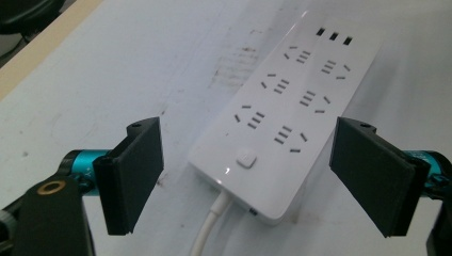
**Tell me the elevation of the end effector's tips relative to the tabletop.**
around 9.4 cm

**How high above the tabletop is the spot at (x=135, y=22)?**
around 0.0 cm

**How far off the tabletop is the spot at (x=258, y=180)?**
around 3.0 cm

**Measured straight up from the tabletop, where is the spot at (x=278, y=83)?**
around 3.0 cm

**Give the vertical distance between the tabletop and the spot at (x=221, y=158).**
around 3.0 cm

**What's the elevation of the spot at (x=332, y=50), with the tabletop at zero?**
around 3.0 cm

